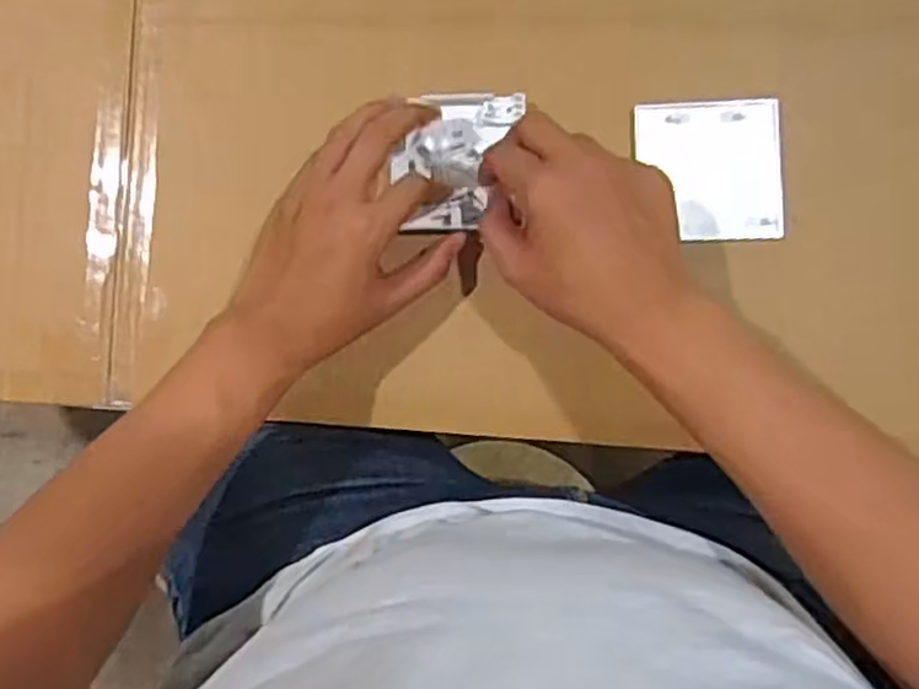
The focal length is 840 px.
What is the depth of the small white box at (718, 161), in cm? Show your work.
Edges: (634, 155), (782, 155)
Physical size ≈ 9.2 cm
Size in pixels = 782 - 634 = 148 px
Depth = focal length × physical size / size in pixels = 840 × 9.2 / 148 = 52.2 cm
